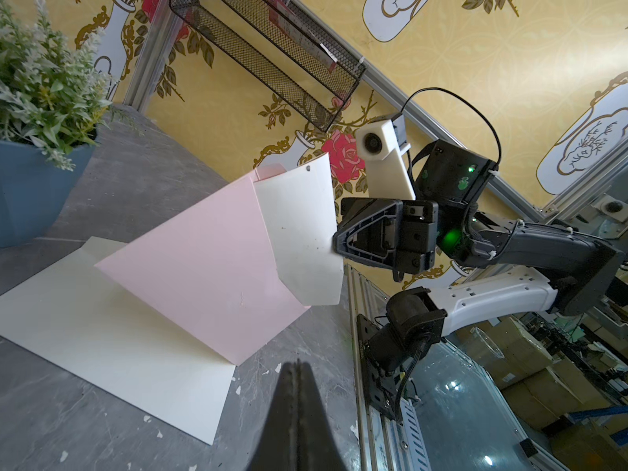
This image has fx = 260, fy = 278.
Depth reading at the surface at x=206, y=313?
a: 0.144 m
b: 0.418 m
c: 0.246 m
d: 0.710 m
c
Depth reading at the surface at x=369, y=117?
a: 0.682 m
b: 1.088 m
a
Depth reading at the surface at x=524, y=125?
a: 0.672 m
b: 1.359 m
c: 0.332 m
a
